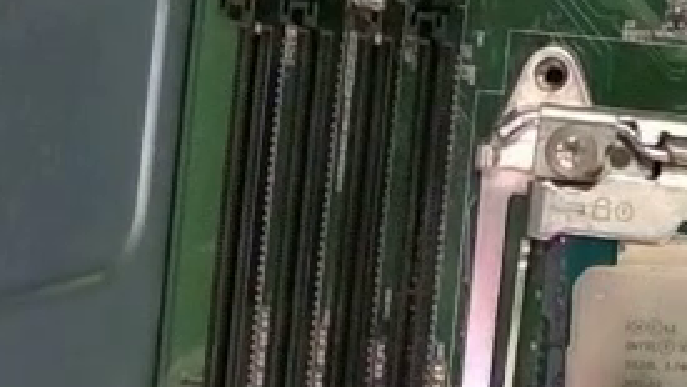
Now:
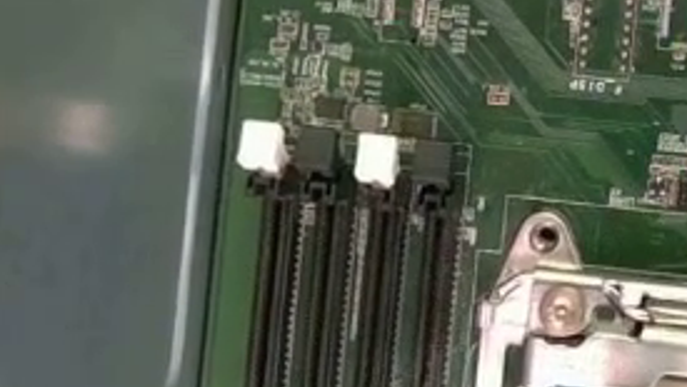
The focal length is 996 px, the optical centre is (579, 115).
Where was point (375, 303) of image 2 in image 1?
[364, 148]
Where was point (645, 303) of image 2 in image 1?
[664, 142]
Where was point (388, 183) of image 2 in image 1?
[377, 2]
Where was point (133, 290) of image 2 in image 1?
[90, 113]
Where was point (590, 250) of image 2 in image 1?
[603, 88]
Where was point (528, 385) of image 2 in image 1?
[534, 235]
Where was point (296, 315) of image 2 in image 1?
[275, 164]
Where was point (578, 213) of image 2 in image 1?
[588, 48]
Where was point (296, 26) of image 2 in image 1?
out of view
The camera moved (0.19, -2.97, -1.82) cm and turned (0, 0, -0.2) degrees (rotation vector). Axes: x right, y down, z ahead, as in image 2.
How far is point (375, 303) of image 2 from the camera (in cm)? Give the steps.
Same point in image 1: (364, 148)
Lens distortion: small
With the camera's turn undone = (364, 148) rotated by (0, 0, 0.2) degrees = (364, 147)
Shift in y = 147 − 303 = -156 px
Pixels from centre = 147 − 115 = 32 px
Depth = (focal length × move down − pixels from centre × move ahead) ÷ shift = (996 × (-2.97) − 32 × (-1.82)) ÷ (-156) = (-2958.12 − (-58.24)) ÷ (-156) = -2899.88 ÷ (-156) = 18.6 cm
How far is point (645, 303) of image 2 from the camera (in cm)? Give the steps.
Same point in image 1: (664, 142)
Lens distortion: small
With the camera's turn undone = (664, 142) rotated by (0, 0, 0.2) degrees = (664, 142)
Shift in y = 142 − 303 = -161 px
Pixels from centre = 142 − 115 = 27 px
Depth = (focal length × move down − pixels from centre × move ahead) ÷ shift = (996 × (-2.97) − 27 × (-1.82)) ÷ (-161) = (-2958.12 − (-49.14)) ÷ (-161) = -2908.98 ÷ (-161) = 18.1 cm
